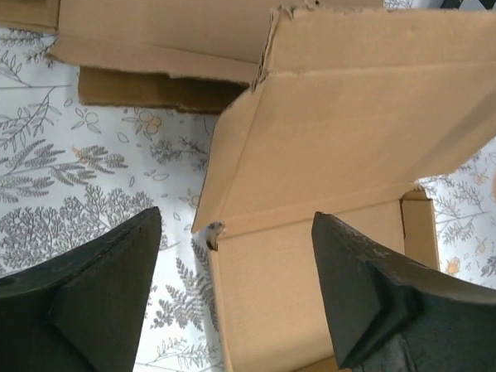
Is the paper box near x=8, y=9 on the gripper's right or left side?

Going by the photo, left.

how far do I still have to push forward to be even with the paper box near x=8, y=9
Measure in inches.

Around 5.2 in forward.

